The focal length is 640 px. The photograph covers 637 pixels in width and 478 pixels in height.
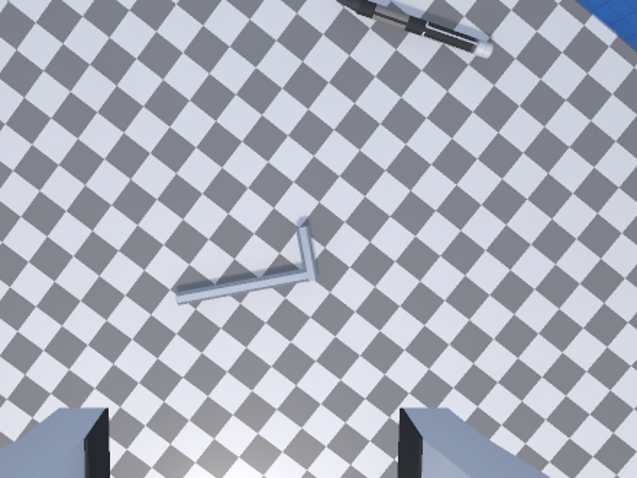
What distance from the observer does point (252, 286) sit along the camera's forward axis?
39.3 cm

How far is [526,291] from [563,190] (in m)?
0.066

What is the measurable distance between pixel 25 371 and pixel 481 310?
29.1 cm

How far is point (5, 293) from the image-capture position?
15.40 inches

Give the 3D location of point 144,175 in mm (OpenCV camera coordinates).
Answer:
(-107, -39, 392)

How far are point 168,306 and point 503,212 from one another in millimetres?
216

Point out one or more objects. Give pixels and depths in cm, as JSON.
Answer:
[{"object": "pen", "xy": [417, 26], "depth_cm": 38.7}, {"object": "hex key", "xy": [259, 281], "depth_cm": 39.3}]

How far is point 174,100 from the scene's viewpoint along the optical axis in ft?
1.280

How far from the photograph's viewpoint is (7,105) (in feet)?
1.260

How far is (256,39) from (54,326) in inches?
8.54

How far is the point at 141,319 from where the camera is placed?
1.304ft

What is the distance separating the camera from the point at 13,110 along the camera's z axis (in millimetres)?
385

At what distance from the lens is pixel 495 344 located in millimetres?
412

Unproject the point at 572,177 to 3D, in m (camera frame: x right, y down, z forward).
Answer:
(0.156, -0.037, 0.408)

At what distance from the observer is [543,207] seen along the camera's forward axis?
1.338 ft
